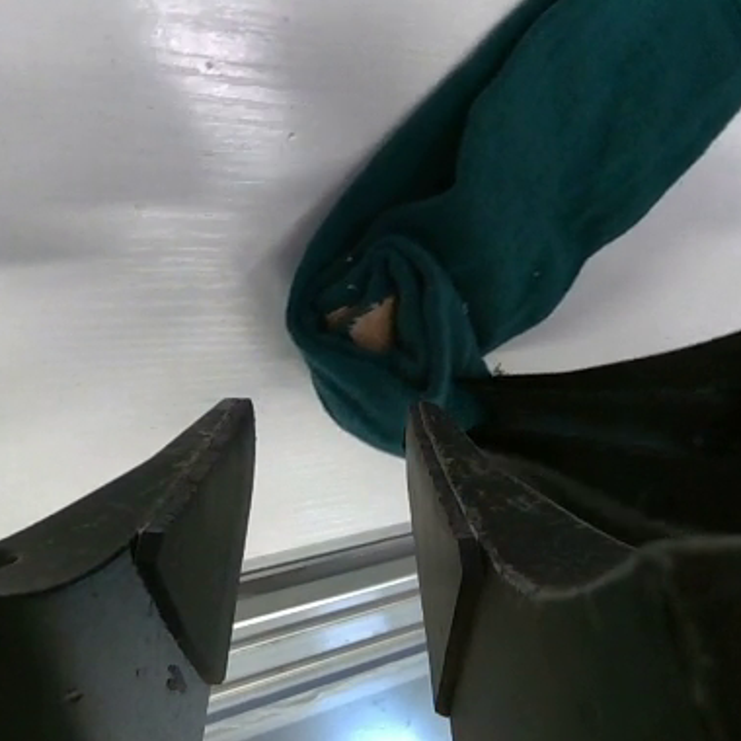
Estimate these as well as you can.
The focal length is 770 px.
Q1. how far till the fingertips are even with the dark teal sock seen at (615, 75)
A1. 9.5 cm

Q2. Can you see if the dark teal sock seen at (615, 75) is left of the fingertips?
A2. no

